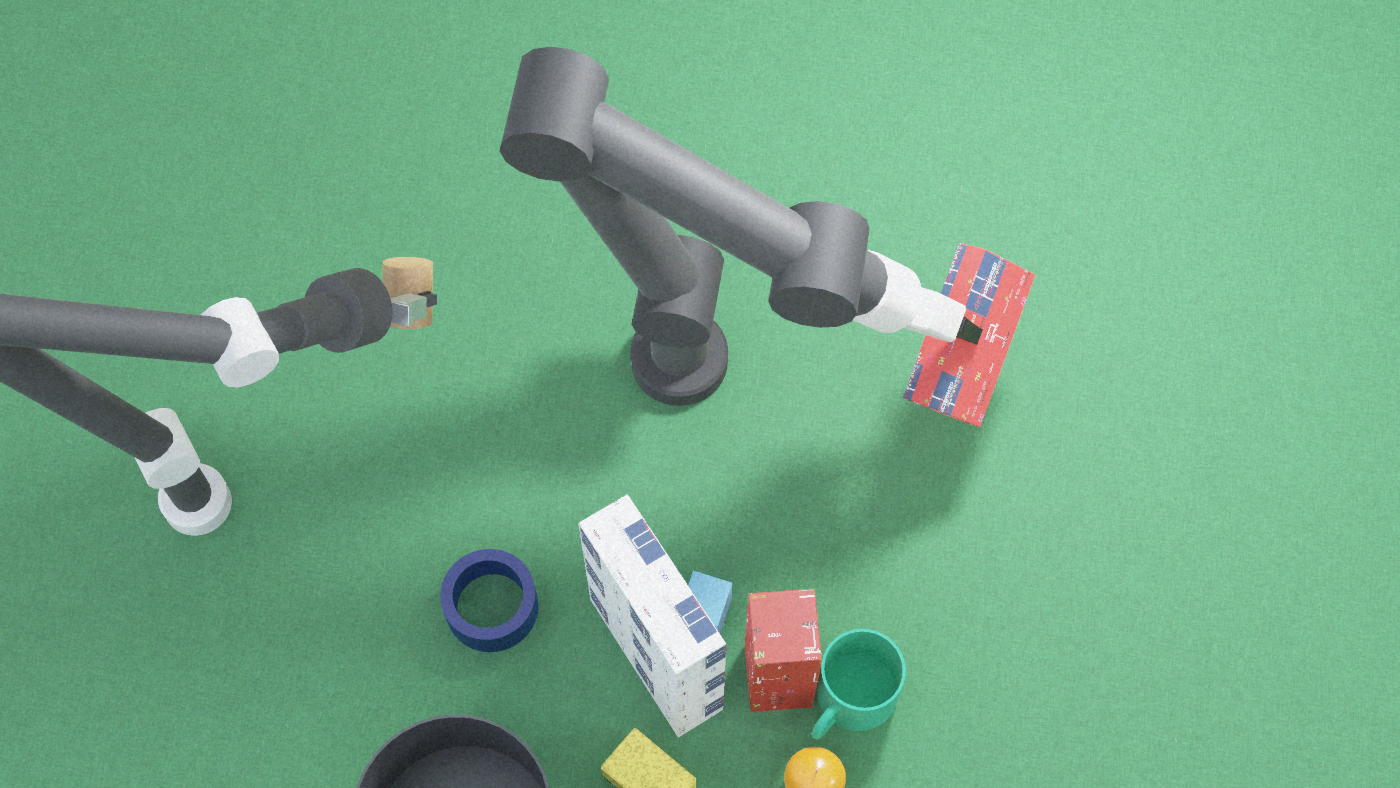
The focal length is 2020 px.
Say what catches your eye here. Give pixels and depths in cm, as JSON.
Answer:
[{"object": "mug", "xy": [859, 681], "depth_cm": 218.1}]

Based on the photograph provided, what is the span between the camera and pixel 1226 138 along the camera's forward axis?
8.056ft

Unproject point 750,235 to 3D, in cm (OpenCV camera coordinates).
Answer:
(4.7, -14.9, 189.5)

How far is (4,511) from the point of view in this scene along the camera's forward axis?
2.26 meters

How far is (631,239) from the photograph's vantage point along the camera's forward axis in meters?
2.01

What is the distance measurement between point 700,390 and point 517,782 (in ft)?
1.58

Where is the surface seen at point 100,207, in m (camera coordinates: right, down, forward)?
(-0.717, -0.223, 2.415)

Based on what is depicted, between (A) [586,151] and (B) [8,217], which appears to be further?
(B) [8,217]

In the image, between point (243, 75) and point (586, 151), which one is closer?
point (586, 151)

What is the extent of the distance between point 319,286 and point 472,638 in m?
0.42

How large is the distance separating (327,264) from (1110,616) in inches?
38.96

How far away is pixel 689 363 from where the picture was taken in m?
2.27

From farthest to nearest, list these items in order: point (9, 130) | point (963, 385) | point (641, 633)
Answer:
point (9, 130), point (963, 385), point (641, 633)

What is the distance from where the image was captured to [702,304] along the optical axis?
2128mm

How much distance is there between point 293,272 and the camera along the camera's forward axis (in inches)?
93.75

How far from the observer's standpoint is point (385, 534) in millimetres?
2251

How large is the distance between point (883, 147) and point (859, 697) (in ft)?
2.25

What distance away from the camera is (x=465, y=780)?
2.14 meters
